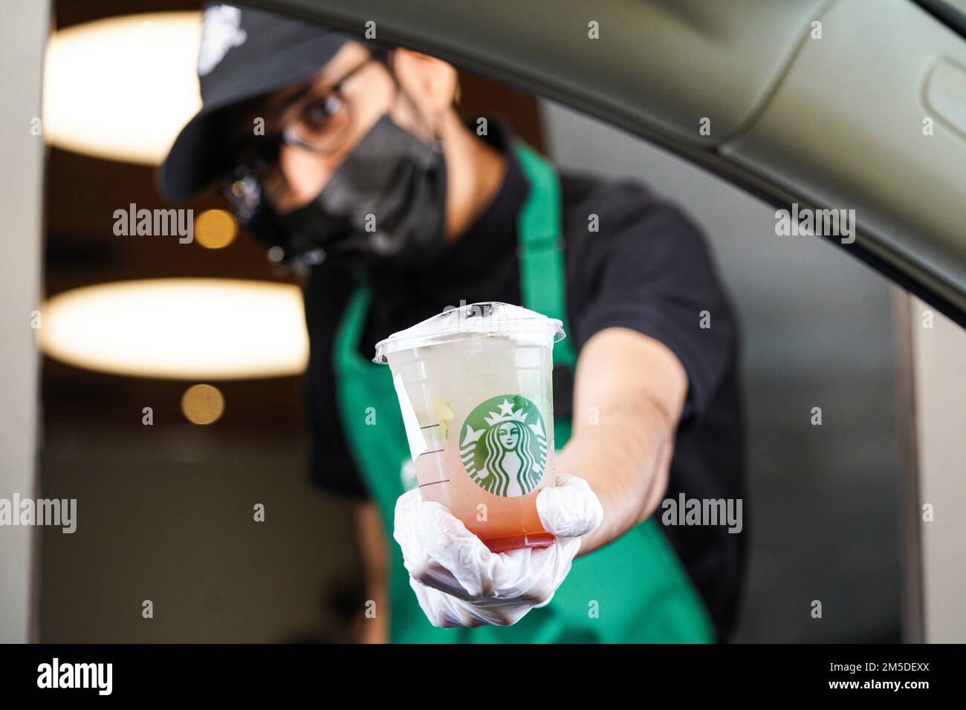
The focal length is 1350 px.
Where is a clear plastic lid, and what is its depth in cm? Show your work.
Location: (474, 327)
Opposite edges: (376, 344), (557, 320)
Apparent size = √((557 - 376)² + (344 - 320)²) = 183 px
Real size ≈ 9.7 cm
Distance = focal length × real size / apparent size = 1350 × 9.7 / 183 = 71.6 cm
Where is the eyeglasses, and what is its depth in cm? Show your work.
Location: (309, 122)
Opposite edges: (240, 164), (386, 66)
Apparent size = √((386 - 240)² + (164 - 66)²) = 176 px
Real size ≈ 14.2 cm
Distance = focal length × real size / apparent size = 1350 × 14.2 / 176 = 108.9 cm
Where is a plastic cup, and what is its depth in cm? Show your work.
Location: (481, 415)
Opposite edges: (460, 307), (504, 549)
Apparent size = √((504 - 460)² + (549 - 307)²) = 246 px
Real size ≈ 12.8 cm
Distance = focal length × real size / apparent size = 1350 × 12.8 / 246 = 70.2 cm
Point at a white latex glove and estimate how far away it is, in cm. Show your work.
Location: (487, 572)
Opposite edges: (409, 577), (603, 519)
Apparent size = √((603 - 409)² + (577 - 519)²) = 202 px
Real size ≈ 10.5 cm
Distance = focal length × real size / apparent size = 1350 × 10.5 / 202 = 70.2 cm
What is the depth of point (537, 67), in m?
0.780
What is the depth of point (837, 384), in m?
1.409
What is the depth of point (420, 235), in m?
1.095
